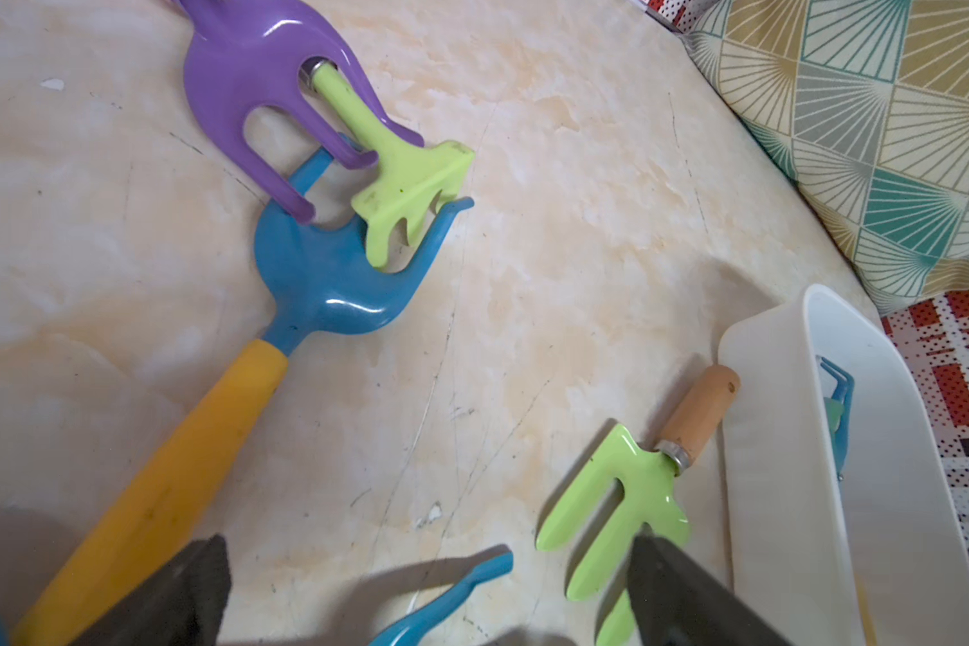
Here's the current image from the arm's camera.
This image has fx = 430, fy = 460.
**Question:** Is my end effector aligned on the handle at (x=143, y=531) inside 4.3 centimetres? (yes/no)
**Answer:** No.

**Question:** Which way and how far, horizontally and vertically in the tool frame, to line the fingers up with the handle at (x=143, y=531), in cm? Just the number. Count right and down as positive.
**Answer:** -8.2, 2.1

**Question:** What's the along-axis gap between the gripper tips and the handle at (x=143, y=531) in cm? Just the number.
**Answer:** 2.4

